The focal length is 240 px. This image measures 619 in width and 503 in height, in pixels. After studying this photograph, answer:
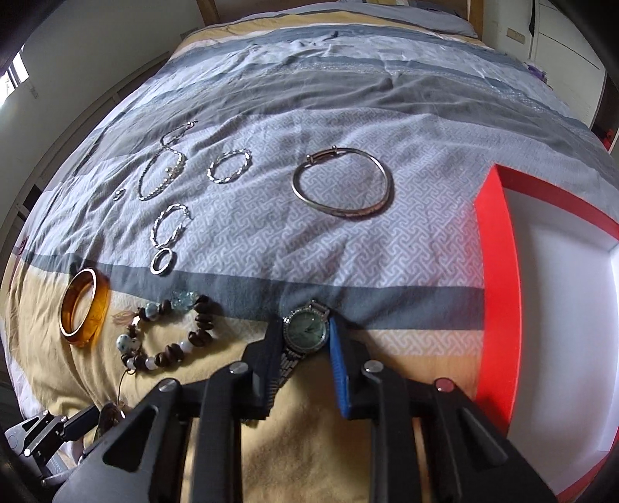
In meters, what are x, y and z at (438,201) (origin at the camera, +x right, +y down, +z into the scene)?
(0.089, -0.040, 0.139)

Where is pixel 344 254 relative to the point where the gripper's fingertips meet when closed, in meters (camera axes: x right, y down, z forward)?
(0.020, -0.040, 0.001)

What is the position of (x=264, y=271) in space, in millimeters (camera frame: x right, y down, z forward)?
(-23, 6, 131)

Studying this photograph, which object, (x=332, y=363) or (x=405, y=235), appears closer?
(x=332, y=363)

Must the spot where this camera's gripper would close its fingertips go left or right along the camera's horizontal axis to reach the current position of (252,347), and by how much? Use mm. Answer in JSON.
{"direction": "left", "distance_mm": 23}

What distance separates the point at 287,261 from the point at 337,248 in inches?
1.13

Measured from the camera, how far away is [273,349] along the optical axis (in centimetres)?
8.9

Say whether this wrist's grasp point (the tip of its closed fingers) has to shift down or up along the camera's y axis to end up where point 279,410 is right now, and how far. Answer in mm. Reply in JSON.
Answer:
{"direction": "down", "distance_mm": 33}

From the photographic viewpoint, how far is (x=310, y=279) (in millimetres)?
125

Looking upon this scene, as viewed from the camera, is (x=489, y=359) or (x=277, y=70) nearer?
(x=489, y=359)

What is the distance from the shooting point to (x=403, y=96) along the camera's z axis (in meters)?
0.21

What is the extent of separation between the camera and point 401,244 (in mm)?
128

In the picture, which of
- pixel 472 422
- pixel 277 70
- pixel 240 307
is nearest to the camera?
pixel 472 422

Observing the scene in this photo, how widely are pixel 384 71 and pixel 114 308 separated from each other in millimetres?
444

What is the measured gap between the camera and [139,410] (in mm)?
48

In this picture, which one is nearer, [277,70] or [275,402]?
[275,402]

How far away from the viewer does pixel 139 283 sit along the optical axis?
0.14 metres

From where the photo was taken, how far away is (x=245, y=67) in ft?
1.14

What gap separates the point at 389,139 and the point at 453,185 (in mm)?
68

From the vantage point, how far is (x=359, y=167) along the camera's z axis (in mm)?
162

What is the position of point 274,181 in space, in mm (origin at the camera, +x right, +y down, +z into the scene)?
(-23, -57, 164)

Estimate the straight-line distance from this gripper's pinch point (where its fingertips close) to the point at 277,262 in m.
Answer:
0.04

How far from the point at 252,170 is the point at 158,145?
0.590ft

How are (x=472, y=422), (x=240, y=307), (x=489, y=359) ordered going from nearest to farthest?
(x=472, y=422) → (x=489, y=359) → (x=240, y=307)

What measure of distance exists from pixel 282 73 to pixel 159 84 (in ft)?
1.85

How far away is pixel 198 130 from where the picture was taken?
230 millimetres

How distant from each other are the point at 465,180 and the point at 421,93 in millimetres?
162
